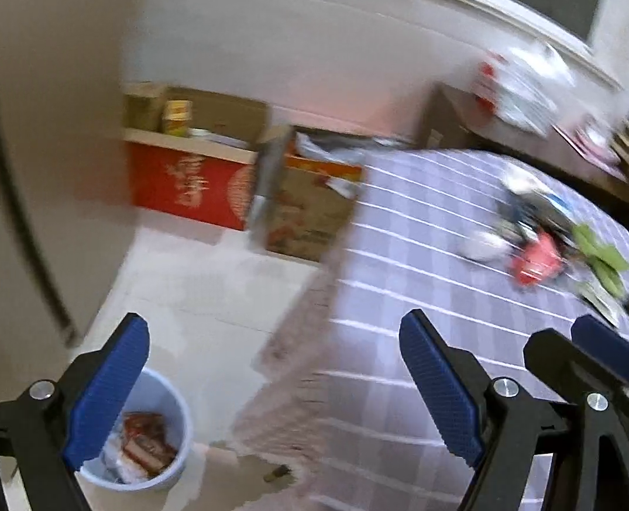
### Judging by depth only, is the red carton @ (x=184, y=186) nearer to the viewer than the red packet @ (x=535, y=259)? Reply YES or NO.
NO.

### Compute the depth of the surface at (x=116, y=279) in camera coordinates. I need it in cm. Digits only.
102.1

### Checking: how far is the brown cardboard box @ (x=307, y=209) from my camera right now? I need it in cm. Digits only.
111.7

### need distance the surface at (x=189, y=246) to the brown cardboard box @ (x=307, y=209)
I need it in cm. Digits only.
42.8

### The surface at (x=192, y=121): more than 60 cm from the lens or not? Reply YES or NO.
YES.

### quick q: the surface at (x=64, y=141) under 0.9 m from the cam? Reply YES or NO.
YES.

